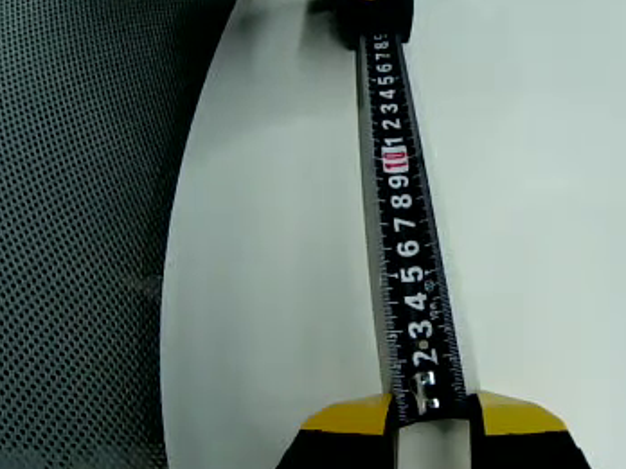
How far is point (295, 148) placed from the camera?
0.604 feet

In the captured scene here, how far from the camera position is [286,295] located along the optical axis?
155 millimetres

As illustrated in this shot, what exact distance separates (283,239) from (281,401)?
0.067 meters

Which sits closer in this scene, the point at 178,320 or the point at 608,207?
the point at 608,207

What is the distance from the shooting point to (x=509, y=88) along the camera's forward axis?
0.163 meters

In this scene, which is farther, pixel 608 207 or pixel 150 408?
pixel 150 408

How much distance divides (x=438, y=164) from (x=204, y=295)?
11.9 centimetres

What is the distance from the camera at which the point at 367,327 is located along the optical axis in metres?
0.140

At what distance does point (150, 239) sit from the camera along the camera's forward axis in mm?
206

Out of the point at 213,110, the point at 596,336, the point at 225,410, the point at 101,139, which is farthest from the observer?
the point at 213,110

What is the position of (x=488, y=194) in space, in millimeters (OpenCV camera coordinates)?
(72, -16, 145)

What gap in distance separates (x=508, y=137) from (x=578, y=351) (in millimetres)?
100

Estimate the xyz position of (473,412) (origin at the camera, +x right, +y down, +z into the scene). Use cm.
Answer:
(4.3, 5.2, 9.4)

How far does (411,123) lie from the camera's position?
16.0 centimetres

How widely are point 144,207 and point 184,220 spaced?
0.040 metres

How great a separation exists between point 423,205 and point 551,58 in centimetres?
12.3

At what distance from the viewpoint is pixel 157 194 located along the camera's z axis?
216 mm

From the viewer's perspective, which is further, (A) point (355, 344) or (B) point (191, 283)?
(B) point (191, 283)

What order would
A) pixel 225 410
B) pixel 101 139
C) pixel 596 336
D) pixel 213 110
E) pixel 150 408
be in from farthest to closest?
pixel 213 110 > pixel 101 139 > pixel 150 408 > pixel 225 410 > pixel 596 336

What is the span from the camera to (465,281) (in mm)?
135

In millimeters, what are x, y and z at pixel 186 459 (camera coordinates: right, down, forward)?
(-62, 96, 141)

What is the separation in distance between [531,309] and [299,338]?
9.0 cm

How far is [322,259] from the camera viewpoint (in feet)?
0.515
